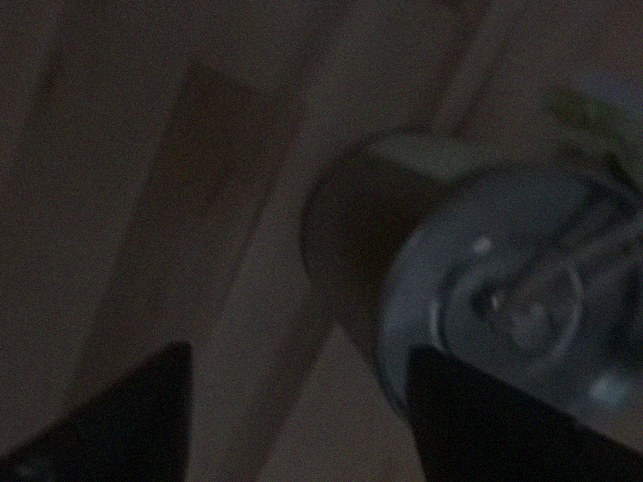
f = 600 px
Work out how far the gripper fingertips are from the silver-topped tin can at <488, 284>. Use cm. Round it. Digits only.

6

